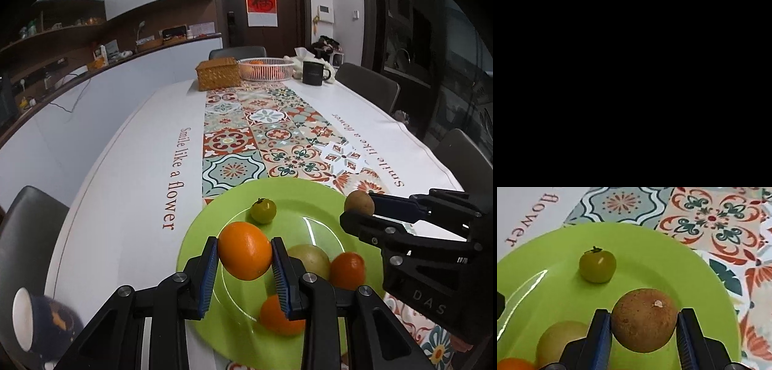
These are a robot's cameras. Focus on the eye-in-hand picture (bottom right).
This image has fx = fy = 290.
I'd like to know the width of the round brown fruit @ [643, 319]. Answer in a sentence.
The round brown fruit @ [643, 319] has a width of 1.0 inches.
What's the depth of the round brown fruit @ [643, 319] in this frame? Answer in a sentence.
The depth at the round brown fruit @ [643, 319] is 4.0 inches.
